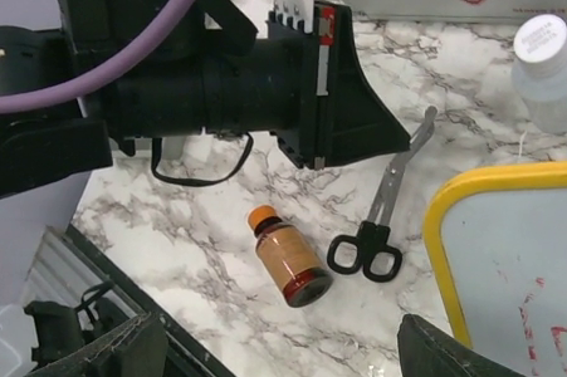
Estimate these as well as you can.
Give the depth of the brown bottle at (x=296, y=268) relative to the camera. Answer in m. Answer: The depth is 0.424 m.
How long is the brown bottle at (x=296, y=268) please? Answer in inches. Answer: Somewhere around 4.1 in.
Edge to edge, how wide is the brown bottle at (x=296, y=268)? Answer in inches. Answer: Best guess: 1.6 in.
